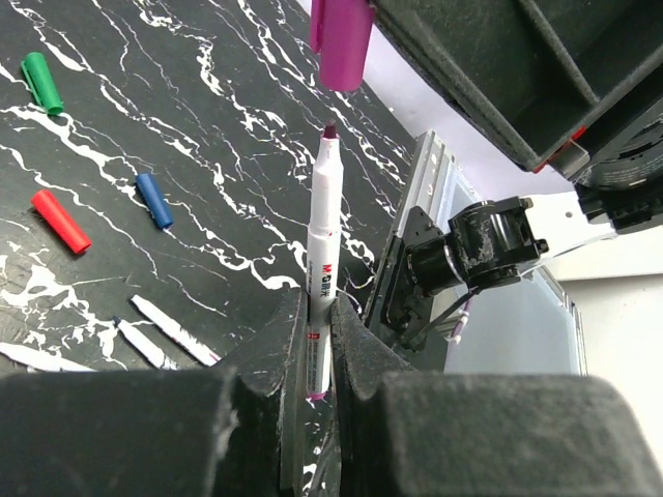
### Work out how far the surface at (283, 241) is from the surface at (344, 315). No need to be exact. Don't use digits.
twenty-seven centimetres

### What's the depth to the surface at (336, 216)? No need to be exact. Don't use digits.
twelve centimetres

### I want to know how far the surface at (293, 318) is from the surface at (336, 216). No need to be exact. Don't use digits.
three centimetres

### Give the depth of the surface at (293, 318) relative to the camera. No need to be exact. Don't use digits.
twelve centimetres

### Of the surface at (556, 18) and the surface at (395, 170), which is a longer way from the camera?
the surface at (395, 170)

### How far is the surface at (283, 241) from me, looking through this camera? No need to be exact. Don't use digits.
thirty-eight centimetres

